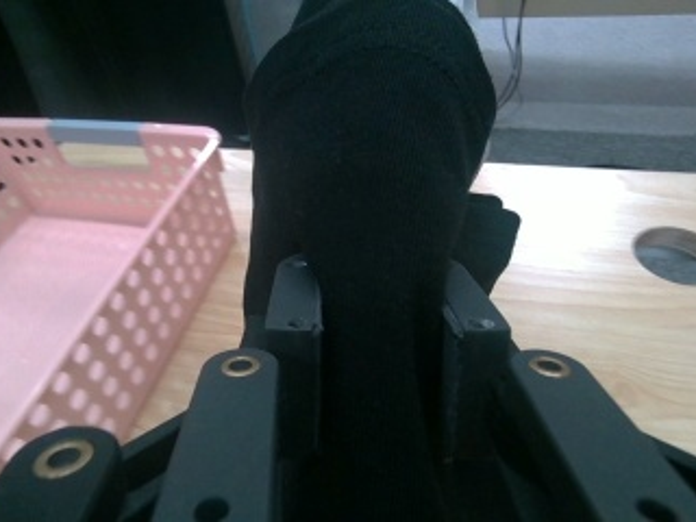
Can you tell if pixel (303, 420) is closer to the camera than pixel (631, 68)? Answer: yep
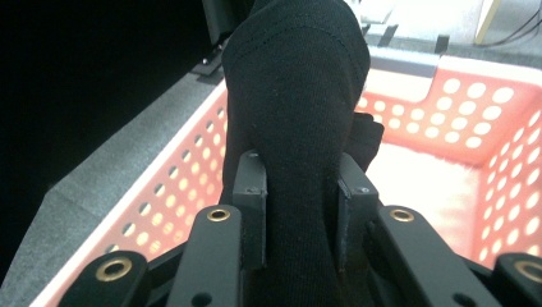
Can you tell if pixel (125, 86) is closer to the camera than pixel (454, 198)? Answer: nope
